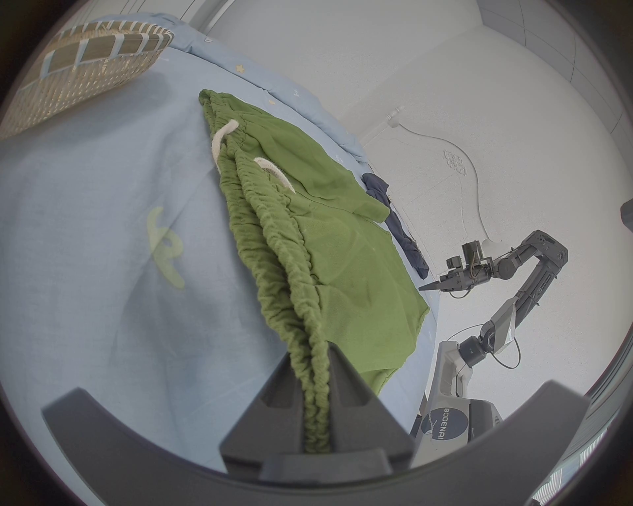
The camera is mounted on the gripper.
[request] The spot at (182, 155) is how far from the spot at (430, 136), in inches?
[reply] Around 59.6 inches.
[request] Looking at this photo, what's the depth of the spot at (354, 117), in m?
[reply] 1.459 metres, roughly.
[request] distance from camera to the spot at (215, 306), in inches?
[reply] Estimated at 3.5 inches.
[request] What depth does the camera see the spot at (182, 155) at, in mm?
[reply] 113 millimetres.
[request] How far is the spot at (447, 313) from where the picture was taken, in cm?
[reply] Approximately 91.9 centimetres.
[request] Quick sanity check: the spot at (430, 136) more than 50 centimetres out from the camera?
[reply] yes
